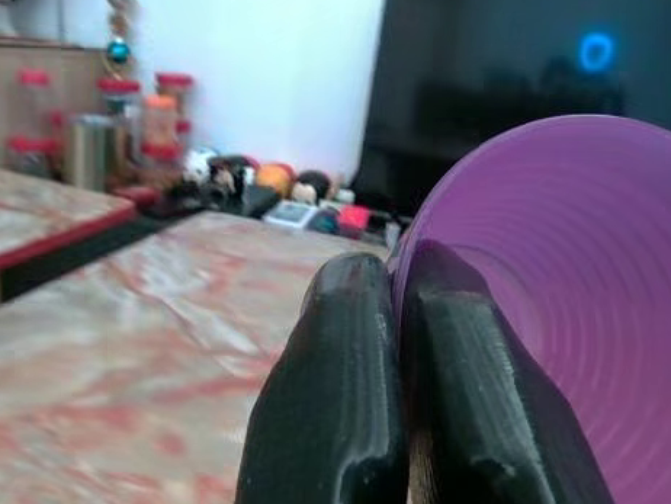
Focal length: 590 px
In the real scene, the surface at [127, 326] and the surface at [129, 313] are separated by 3.0 centimetres, point to point.
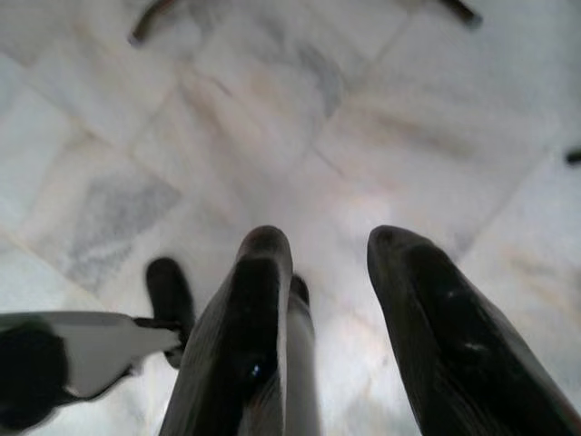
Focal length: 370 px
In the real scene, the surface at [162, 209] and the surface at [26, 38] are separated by 50.8 centimetres, point to point.
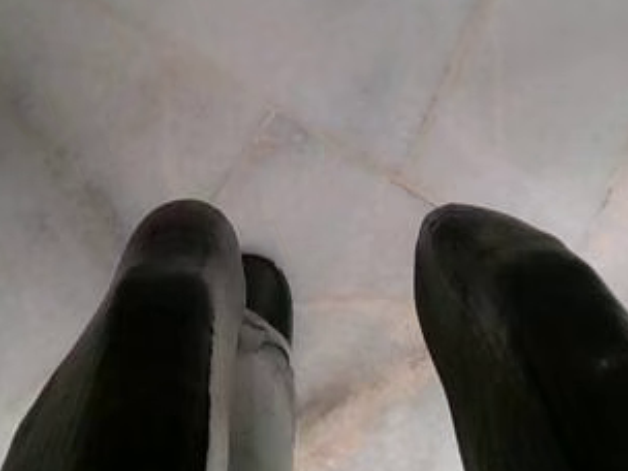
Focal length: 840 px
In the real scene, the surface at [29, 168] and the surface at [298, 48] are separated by 23.6 centimetres, point to point.
